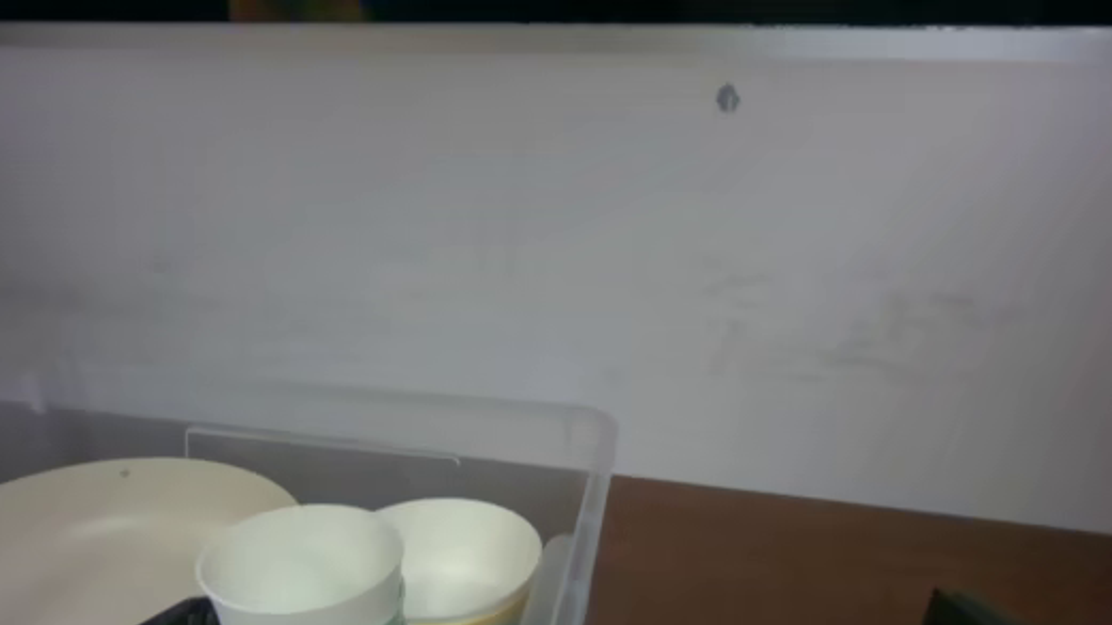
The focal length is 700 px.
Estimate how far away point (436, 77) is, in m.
0.59
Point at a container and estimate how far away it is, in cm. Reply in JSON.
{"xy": [299, 579], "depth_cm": 27.9}
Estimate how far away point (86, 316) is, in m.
0.72
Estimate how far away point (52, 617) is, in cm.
37.9
